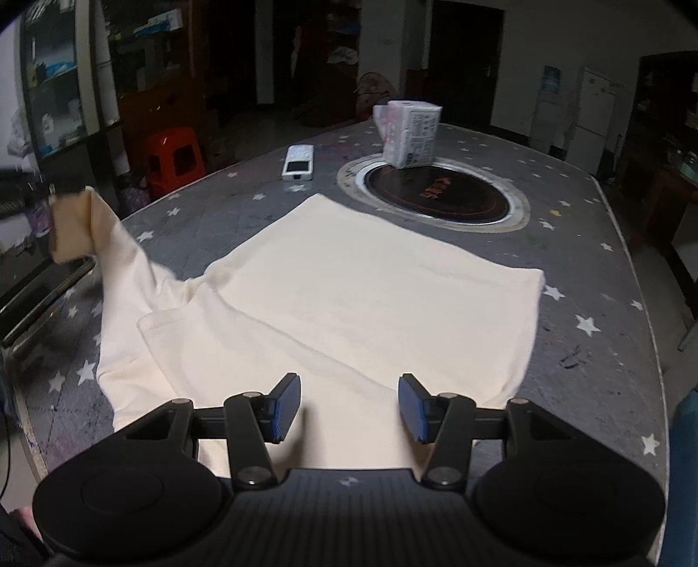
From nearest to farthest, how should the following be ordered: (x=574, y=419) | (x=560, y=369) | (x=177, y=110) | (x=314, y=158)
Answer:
(x=574, y=419), (x=560, y=369), (x=314, y=158), (x=177, y=110)

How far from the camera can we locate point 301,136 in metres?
3.189

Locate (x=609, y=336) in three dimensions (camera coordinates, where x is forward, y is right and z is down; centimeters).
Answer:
(24.8, 26.4, 3.5)

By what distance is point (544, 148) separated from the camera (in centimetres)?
354.8

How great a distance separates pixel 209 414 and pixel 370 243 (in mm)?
264

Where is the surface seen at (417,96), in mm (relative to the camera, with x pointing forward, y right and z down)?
(3622, 912, -2740)

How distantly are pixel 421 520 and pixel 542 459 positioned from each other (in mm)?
31

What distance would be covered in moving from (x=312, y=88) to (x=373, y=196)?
3.831 m

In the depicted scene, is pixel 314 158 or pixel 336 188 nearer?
pixel 336 188

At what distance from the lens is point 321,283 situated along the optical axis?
0.917ft

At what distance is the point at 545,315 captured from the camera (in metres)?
0.267

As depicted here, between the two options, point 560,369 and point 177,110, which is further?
point 177,110

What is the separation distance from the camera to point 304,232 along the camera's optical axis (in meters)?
0.335

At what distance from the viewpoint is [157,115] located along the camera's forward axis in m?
1.613

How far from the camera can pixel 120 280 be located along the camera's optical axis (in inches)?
9.99

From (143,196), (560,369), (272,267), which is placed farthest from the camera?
(143,196)

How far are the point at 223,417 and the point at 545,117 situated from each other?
4.919 meters

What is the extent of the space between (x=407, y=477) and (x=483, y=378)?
17.5cm

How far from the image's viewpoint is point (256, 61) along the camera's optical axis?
3.726m

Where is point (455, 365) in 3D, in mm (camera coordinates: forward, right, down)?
(218, 76, 45)

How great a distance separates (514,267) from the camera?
321mm

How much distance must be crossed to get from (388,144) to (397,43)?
3906 millimetres

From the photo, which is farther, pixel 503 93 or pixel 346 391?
pixel 503 93
